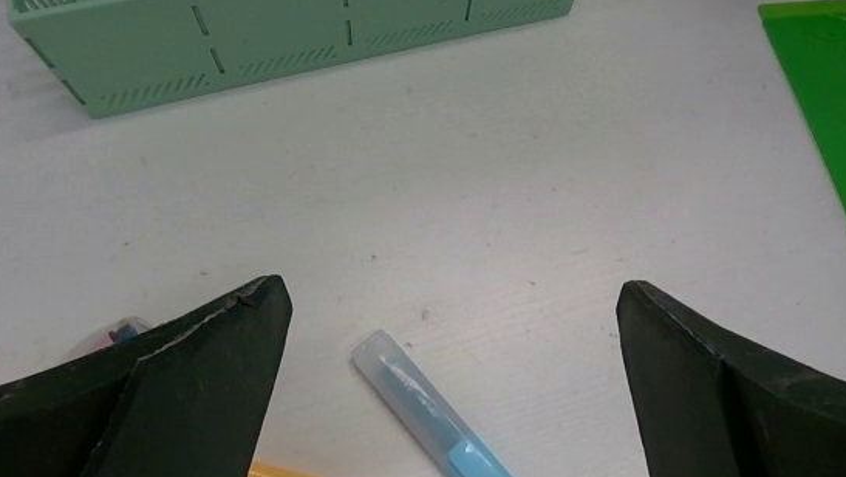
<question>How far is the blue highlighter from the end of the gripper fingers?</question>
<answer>About 18.6 cm.</answer>
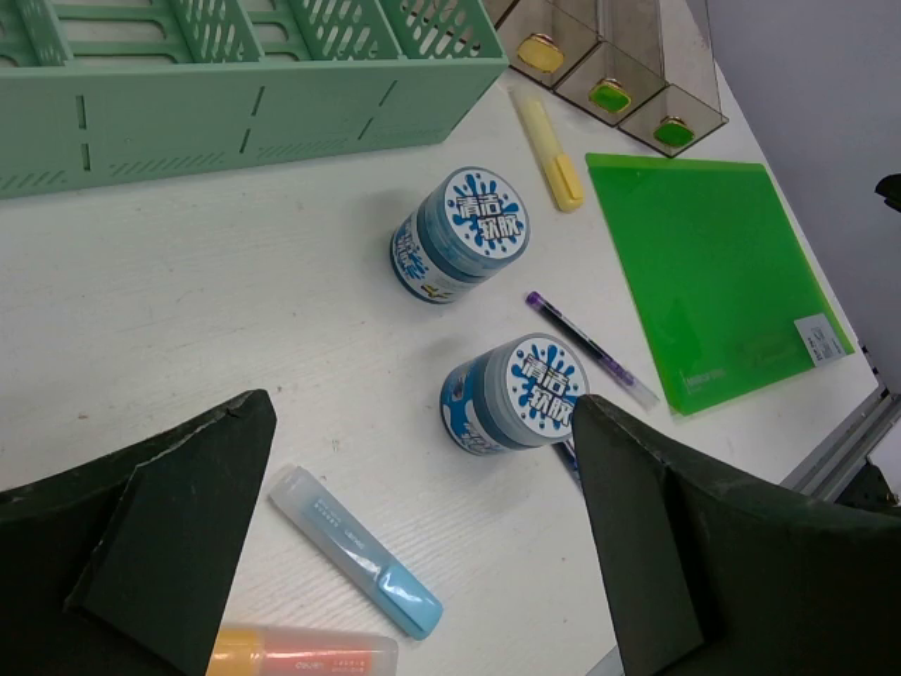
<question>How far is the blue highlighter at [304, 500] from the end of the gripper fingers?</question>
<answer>About 17.5 cm.</answer>
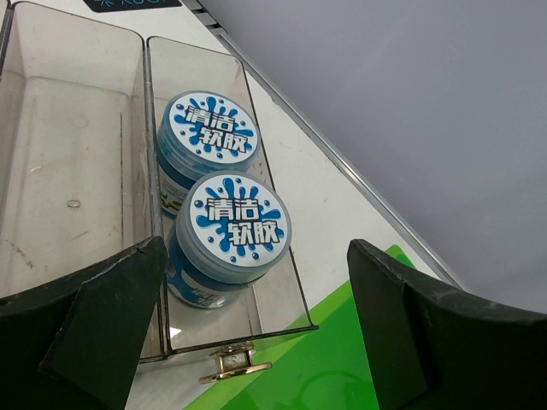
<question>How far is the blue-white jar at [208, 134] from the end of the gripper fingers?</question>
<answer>About 9.0 cm.</answer>
